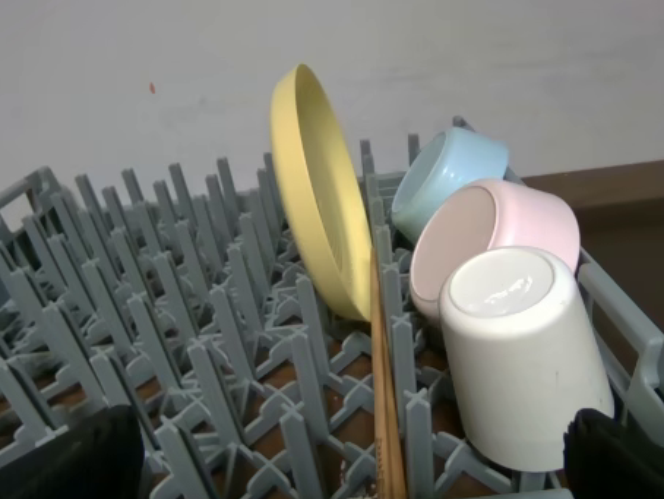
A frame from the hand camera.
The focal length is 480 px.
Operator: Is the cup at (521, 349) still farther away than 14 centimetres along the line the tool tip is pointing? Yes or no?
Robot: No
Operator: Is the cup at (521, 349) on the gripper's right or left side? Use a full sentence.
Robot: Aligning the TCP with the cup at (521, 349) requires a shift to the right.
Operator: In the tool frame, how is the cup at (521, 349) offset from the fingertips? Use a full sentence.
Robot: Move the gripper 6.5 centimetres right, 3.8 centimetres down and 8.1 centimetres forward.
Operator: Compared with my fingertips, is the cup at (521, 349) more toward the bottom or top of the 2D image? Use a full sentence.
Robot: The cup at (521, 349) is nearer the top of the 2D image than the fingertips.
